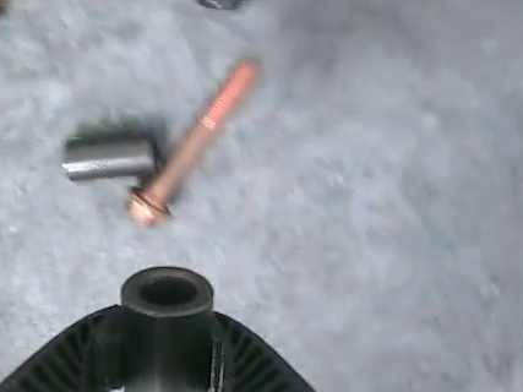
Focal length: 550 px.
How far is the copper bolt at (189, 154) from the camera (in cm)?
20.9
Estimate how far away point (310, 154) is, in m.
0.219
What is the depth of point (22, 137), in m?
0.223
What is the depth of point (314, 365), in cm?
25.0
